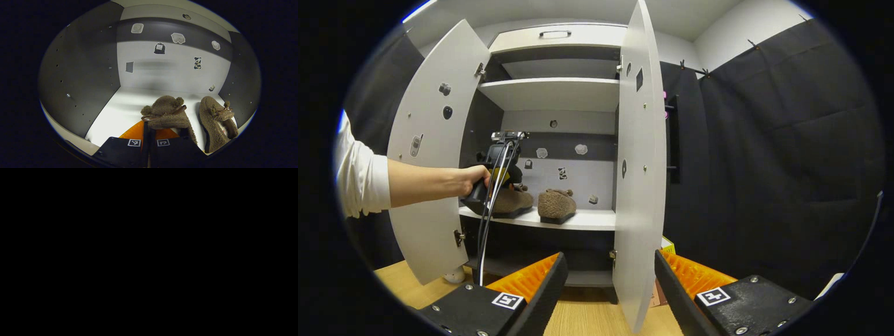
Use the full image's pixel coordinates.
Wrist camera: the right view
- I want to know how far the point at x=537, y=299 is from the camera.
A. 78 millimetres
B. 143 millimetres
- A
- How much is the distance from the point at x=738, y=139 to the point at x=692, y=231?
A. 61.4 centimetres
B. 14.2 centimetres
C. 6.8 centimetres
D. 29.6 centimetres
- A
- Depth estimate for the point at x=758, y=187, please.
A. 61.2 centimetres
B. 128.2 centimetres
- A
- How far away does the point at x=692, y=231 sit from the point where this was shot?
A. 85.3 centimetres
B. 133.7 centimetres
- A
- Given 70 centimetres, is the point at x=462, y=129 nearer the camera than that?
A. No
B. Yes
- B
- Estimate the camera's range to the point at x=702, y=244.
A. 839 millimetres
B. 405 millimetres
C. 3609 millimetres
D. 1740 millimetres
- A
